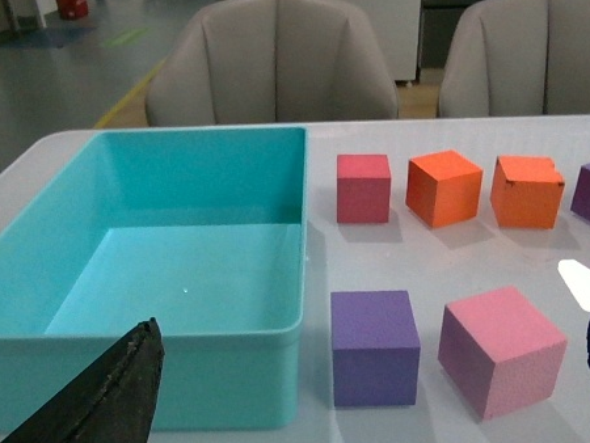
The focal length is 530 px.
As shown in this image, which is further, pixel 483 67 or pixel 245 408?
pixel 483 67

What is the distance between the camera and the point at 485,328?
14.05 inches

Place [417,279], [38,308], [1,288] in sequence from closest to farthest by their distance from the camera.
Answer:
[1,288] → [38,308] → [417,279]

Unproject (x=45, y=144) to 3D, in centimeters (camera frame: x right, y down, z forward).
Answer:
(-39.4, -12.2, 83.3)

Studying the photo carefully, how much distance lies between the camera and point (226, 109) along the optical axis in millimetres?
1084

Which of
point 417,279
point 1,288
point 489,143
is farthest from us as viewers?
point 489,143

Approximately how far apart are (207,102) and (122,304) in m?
0.654

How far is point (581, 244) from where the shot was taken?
1.775ft

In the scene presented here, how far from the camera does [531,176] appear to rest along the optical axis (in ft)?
1.777

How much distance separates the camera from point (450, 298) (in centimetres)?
48.3

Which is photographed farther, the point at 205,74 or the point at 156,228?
the point at 205,74

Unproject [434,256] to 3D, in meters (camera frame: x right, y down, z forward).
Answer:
(0.145, 0.036, 0.538)

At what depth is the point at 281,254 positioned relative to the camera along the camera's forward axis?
549 millimetres

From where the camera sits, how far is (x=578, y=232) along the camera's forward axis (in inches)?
22.02

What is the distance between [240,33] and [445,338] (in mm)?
835

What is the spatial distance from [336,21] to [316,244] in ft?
2.020

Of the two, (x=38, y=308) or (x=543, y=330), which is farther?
(x=38, y=308)

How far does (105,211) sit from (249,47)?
0.584 m

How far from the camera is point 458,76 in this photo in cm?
96.3

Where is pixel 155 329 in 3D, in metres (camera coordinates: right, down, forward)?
(-0.026, 0.020, 0.100)

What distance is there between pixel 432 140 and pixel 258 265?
0.383m

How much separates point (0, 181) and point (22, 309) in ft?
1.240

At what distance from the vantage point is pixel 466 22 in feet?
3.340
